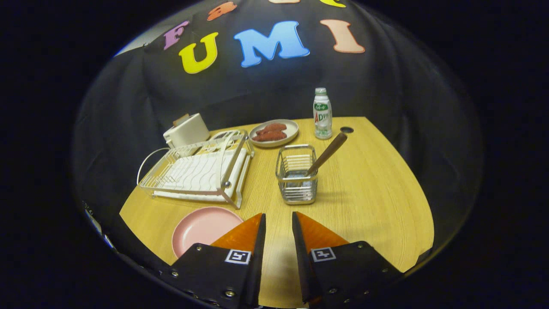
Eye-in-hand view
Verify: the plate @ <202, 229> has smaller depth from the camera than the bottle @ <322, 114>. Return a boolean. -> true
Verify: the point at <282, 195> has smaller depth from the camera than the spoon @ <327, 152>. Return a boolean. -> false
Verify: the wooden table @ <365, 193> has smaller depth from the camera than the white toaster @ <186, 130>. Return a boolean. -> true
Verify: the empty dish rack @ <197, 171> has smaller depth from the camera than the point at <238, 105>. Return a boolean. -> true
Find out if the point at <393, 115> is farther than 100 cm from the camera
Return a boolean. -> false
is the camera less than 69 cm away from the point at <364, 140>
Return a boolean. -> true
